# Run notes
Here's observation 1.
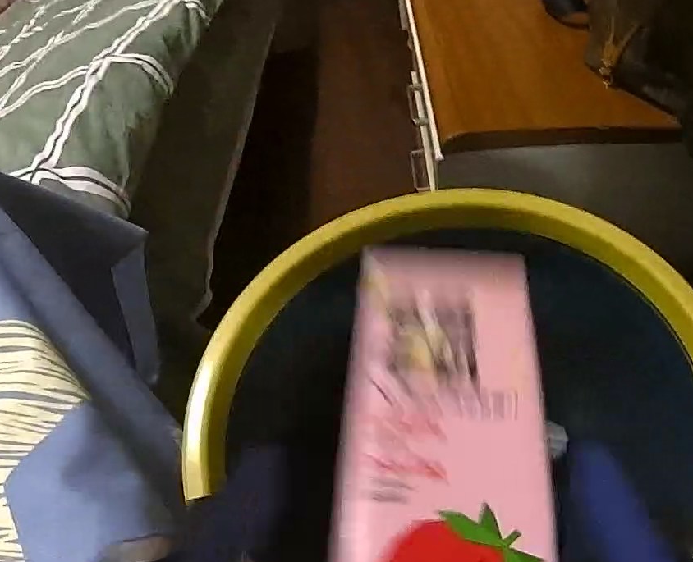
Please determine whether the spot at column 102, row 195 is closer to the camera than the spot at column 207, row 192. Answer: Yes.
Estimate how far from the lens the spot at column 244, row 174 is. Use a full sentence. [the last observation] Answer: Looking through the camera, the spot at column 244, row 174 is about 1.499 m away.
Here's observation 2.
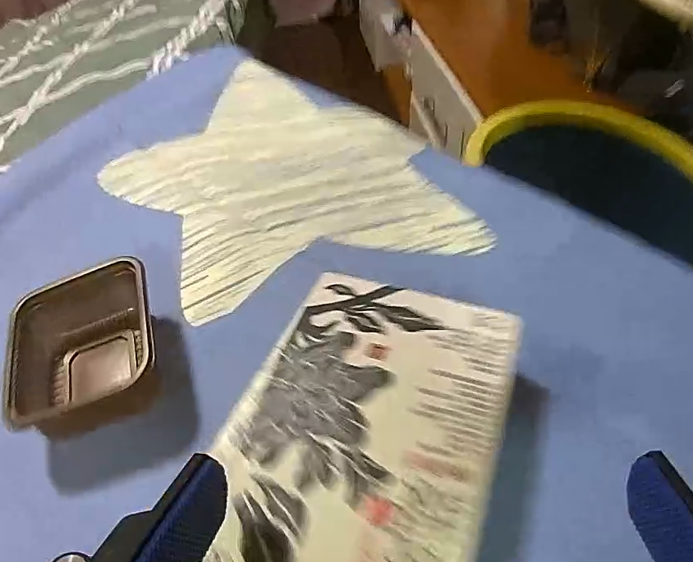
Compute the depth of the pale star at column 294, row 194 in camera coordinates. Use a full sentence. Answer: The distance between the lens and the pale star at column 294, row 194 is 0.251 m.
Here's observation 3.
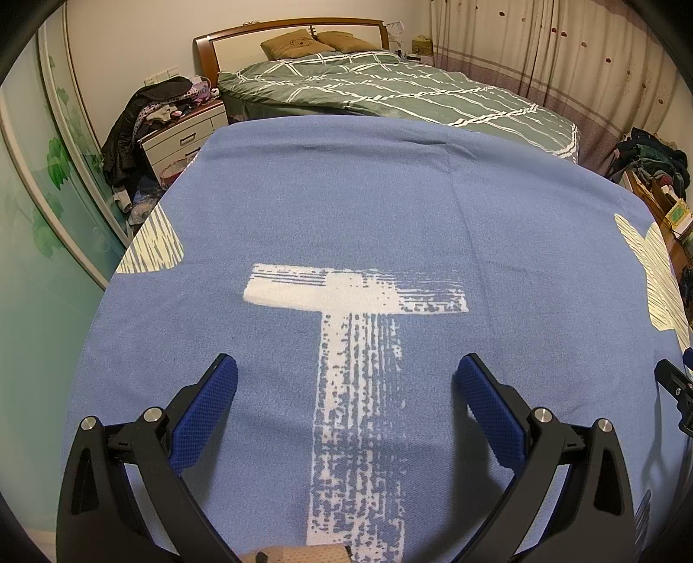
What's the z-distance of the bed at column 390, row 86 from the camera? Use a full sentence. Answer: The bed at column 390, row 86 appears at a camera distance of 0.951 m.
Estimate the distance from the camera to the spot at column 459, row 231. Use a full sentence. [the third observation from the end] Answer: From the lens, the spot at column 459, row 231 is about 0.245 m away.
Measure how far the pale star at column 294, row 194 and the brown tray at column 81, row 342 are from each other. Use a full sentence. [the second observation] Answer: A string stretched from the pale star at column 294, row 194 to the brown tray at column 81, row 342 would measure 0.124 m.
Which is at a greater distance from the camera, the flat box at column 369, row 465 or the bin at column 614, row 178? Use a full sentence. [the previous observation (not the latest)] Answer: Looking at the flat box at column 369, row 465 and the bin at column 614, row 178, the one further back is the bin.
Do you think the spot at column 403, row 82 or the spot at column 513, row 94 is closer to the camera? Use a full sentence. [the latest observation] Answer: Between the spot at column 403, row 82 and the spot at column 513, row 94, the one that comes first in depth is the spot at column 403, row 82.
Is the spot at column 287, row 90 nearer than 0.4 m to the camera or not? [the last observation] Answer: No.
